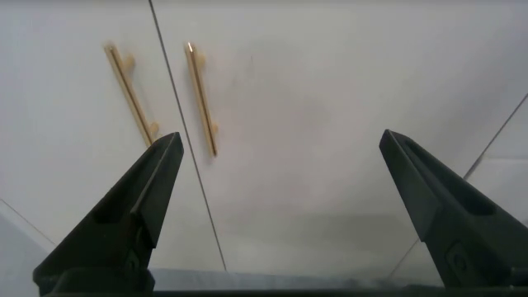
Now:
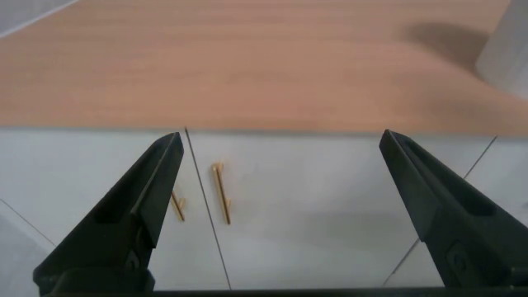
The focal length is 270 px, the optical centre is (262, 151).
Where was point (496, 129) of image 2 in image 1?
out of view
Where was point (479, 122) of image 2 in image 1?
out of view
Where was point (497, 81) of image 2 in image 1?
out of view
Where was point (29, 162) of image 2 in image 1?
out of view
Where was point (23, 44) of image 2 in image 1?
out of view
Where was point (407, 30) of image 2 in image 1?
out of view
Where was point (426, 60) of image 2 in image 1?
out of view
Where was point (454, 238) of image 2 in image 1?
on the gripper
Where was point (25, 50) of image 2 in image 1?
out of view
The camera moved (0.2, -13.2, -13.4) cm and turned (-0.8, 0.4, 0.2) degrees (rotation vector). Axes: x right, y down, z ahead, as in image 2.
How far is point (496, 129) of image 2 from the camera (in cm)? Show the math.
Match in image 1: out of view, so can't triangulate
Depth by eye ≈ 32.8 cm
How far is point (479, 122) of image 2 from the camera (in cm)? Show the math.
Match in image 1: out of view, so can't triangulate
Depth by eye ≈ 32.5 cm
